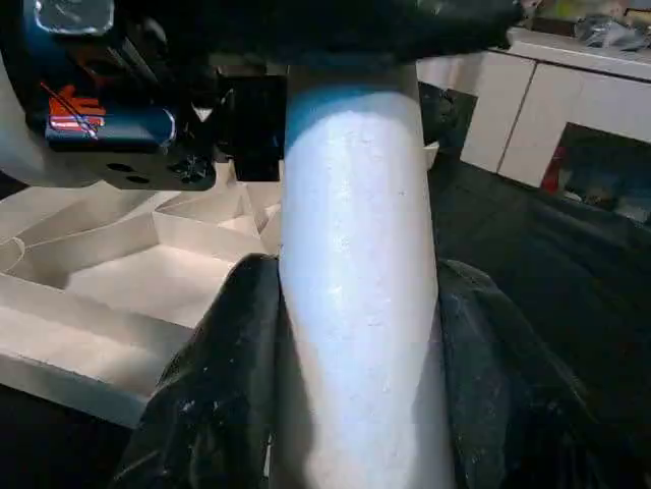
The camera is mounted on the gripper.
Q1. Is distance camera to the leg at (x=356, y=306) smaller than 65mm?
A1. No

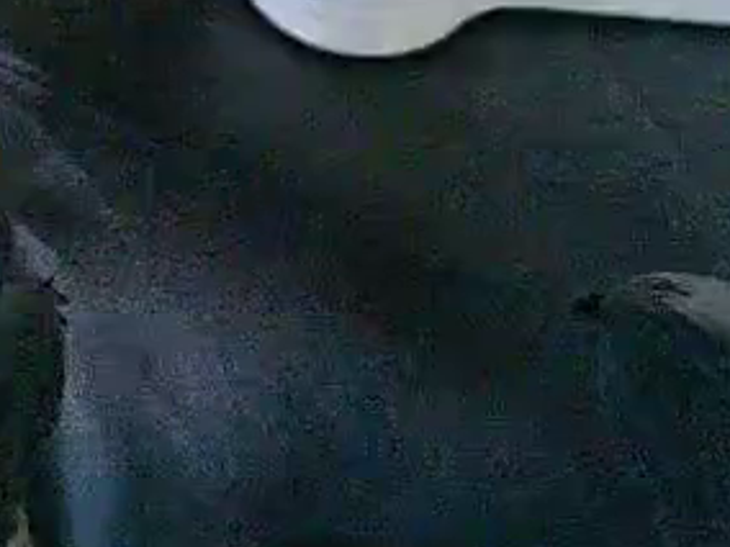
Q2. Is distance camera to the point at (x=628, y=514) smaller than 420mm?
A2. Yes

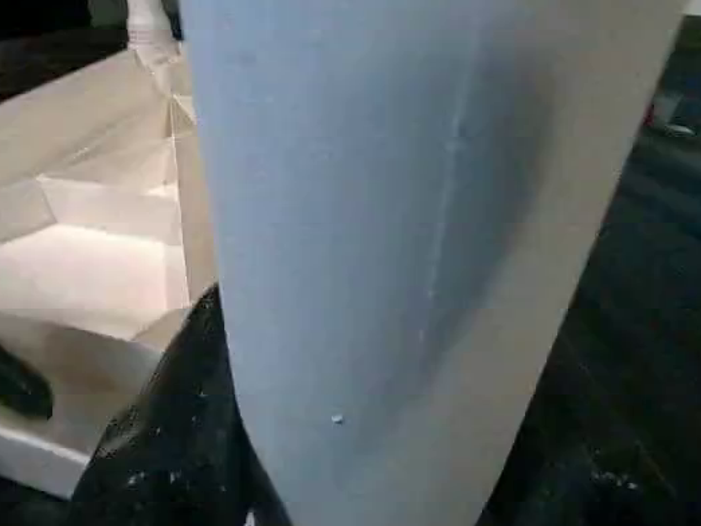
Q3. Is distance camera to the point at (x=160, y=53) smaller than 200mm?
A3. No

